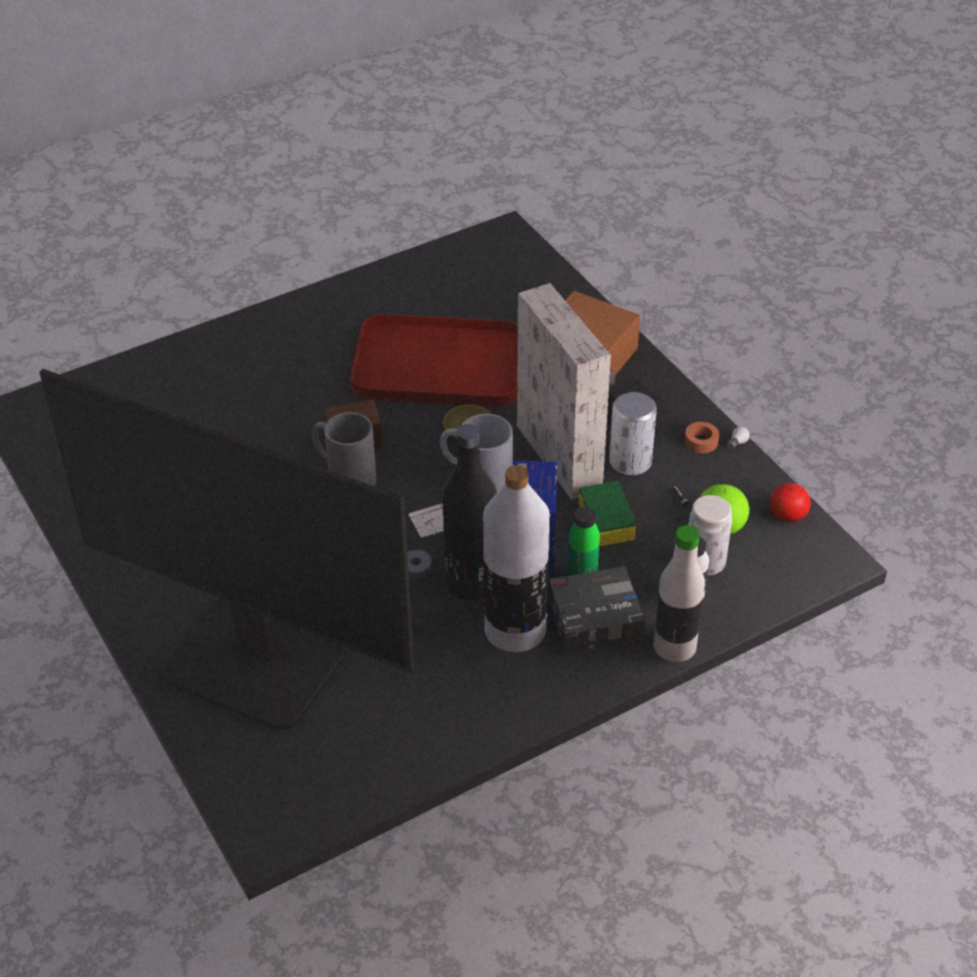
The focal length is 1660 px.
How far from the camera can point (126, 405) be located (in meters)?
2.056

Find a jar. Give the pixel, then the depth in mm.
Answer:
(713, 529), 2370 mm

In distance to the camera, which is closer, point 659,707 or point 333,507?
point 333,507

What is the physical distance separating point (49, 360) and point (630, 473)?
1.757 m

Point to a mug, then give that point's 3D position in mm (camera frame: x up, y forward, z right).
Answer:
(348, 446), at (64, 2485, -210)

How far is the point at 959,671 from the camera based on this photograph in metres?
3.154

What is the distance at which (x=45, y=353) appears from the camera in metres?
3.826

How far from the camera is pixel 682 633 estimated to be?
7.494 feet

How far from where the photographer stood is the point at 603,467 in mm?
2536

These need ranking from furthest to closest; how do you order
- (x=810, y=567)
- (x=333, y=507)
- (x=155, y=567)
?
(x=810, y=567) → (x=155, y=567) → (x=333, y=507)

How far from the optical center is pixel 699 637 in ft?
7.740

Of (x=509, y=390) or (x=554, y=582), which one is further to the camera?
(x=509, y=390)

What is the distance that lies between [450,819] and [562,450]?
77.9 cm

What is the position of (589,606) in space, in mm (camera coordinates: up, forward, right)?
(-166, 2345, 143)

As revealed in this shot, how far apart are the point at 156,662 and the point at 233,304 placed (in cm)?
175.9

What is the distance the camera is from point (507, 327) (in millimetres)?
2829

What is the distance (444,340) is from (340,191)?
1.571 metres

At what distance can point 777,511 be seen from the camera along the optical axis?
98.17 inches

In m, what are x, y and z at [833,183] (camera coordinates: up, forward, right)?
(0.787, 4.282, 0.891)
